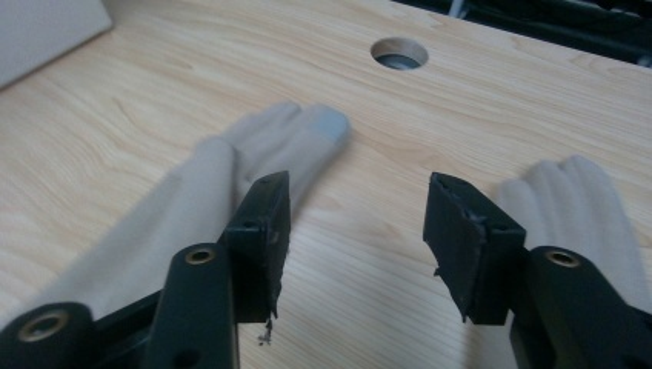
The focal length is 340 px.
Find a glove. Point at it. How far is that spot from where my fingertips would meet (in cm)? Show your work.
Where the fingertips would meet: pixel (351, 203), depth ≈ 11.2 cm
Glove: pixel (288, 139), depth ≈ 19.9 cm
Forward = object depth − fingertip depth = 19.9 − 11.2 = 8.7 cm
Right of the fingertips ≈ -3.1 cm
Down from the fingertips ≈ -3.3 cm
Distance = √(forward² + right² + down²) = √(8.7² + (-3.1)² + (-3.3)²) = 9.8 cm
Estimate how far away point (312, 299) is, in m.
0.16
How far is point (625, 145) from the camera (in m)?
0.23
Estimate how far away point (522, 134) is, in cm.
23.2
